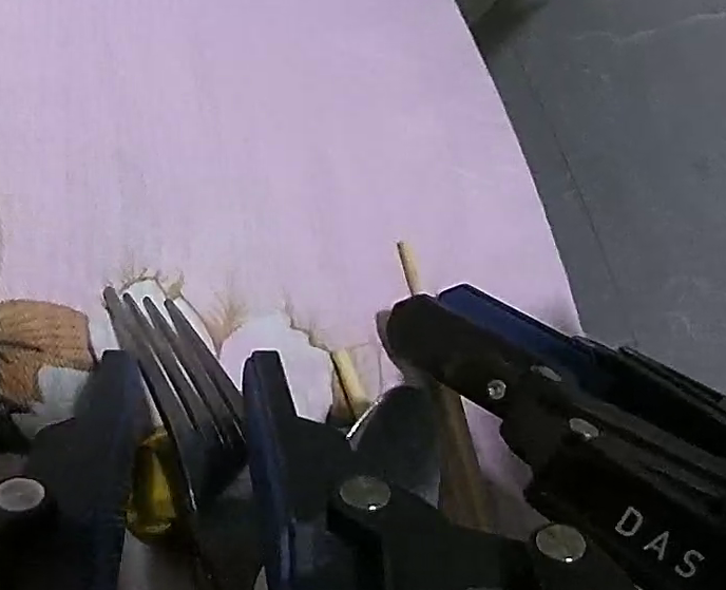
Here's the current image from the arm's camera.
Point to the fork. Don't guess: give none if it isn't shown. column 177, row 365
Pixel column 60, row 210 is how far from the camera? 127mm
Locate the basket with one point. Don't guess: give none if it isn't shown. none
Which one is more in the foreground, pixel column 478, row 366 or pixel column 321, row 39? pixel column 478, row 366
